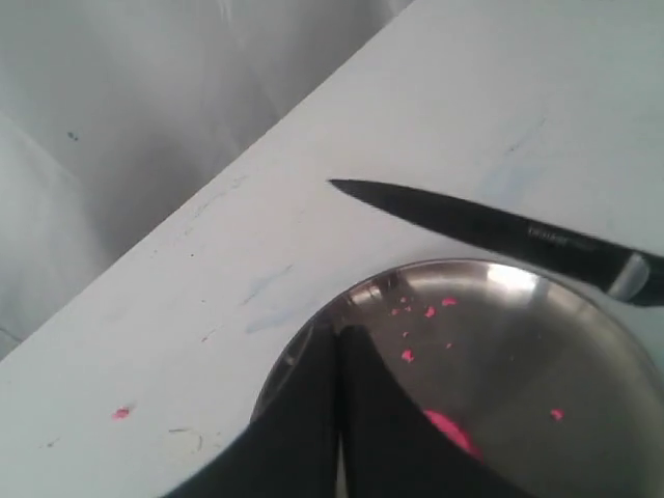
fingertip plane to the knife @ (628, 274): 214 millimetres
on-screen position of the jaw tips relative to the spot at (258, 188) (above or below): below
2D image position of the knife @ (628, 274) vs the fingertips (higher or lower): higher
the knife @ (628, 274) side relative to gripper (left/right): right
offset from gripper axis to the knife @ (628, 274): right by 199 millimetres; down by 81 millimetres
